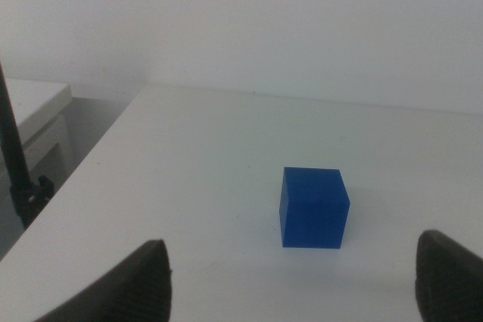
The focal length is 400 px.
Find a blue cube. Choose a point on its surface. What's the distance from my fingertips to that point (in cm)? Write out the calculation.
Where the fingertips would meet: pixel (300, 260), depth ≈ 11.9 cm
Blue cube: pixel (314, 204), depth ≈ 31.6 cm
Ahead = object depth − fingertip depth = 31.6 − 11.9 = 19.7 cm
Right of the fingertips ≈ 1.7 cm
Down from the fingertips ≈ 0.4 cm
Total distance = √(ahead² + right² + down²) = √(19.7² + 1.7² + 0.4²) = 19.8 cm
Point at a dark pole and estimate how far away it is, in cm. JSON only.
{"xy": [31, 195], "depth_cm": 45.9}
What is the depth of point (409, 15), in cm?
56.6
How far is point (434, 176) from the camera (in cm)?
46.7
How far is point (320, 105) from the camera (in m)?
0.625
